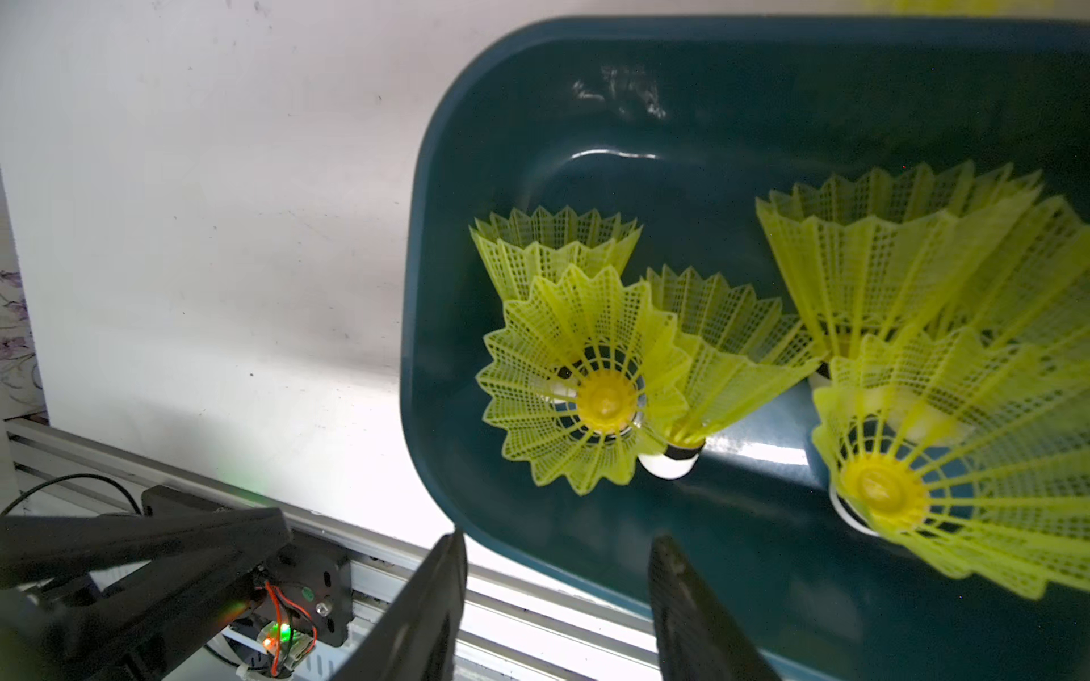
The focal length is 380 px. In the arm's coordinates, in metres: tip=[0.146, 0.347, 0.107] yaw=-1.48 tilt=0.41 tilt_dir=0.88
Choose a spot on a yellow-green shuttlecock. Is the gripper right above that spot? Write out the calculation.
Yellow-green shuttlecock: at (581, 379)
Spot straight below the gripper: (585, 467)
Offset right in the image: about -0.006 m
Offset up in the image: about 0.027 m
Image right, in the arm's axes = (cos(yaw), sin(yaw)) = (cos(-1.48), sin(-1.48)) = (0.091, -0.996)
Image up, in the arm's axes = (-sin(yaw), cos(yaw)) = (0.996, 0.091)
Move = offset right * image right + offset up * image up = -0.006 * (0.091, -0.996) + 0.027 * (0.996, 0.091) = (0.026, 0.008) m
Target = tip + move = (0.146, 0.347) + (0.026, 0.008) = (0.172, 0.355) m
Length of the move = sqrt(0.026^2 + 0.008^2) = 0.027 m
Lined up (within 0.02 m)? 0.027 >= 0.02, so no
